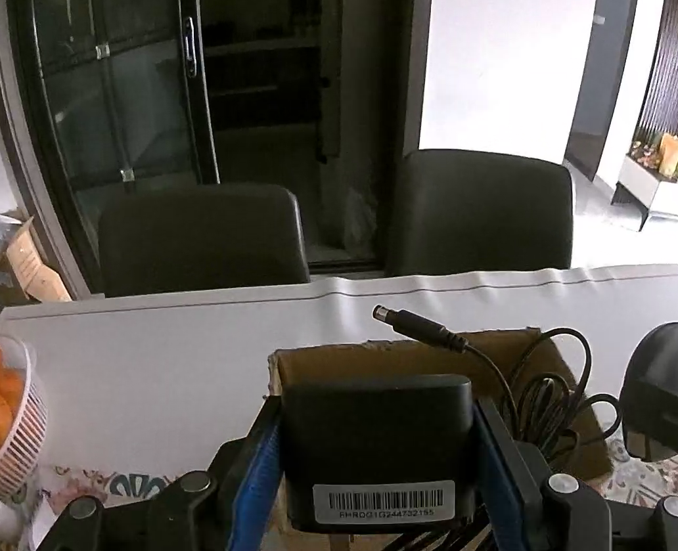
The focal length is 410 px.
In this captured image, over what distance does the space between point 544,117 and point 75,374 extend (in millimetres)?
1552

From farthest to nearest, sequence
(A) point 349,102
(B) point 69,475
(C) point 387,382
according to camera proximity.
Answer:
(A) point 349,102 → (B) point 69,475 → (C) point 387,382

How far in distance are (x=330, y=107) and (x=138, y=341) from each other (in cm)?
123.7

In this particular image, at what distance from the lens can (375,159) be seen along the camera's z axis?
158.8 centimetres

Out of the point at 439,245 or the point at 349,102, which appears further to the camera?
the point at 349,102

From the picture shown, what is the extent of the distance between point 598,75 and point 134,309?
366.9cm

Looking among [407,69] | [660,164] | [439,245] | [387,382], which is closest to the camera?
[387,382]

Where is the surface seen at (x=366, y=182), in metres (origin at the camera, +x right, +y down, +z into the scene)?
(0.109, -0.386, 1.653)

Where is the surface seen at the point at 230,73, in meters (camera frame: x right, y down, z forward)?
(-0.846, -1.530, 2.713)

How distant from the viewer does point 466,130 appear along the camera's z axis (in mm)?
1306

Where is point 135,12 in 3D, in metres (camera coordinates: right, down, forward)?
(-0.708, -0.896, 1.026)

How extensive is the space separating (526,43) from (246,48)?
2.19 meters

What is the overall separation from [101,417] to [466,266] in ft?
2.25

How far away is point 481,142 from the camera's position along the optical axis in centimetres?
133.9

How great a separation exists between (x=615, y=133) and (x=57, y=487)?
10.524 ft

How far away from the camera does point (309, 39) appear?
2.58 metres

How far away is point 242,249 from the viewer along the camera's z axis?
0.62 m

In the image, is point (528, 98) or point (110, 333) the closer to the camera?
point (110, 333)

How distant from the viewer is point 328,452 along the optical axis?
0.09 metres

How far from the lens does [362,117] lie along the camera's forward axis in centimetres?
147.9

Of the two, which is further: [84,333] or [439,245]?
[439,245]

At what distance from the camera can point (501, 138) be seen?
1.33 meters

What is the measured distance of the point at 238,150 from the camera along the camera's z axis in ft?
9.17
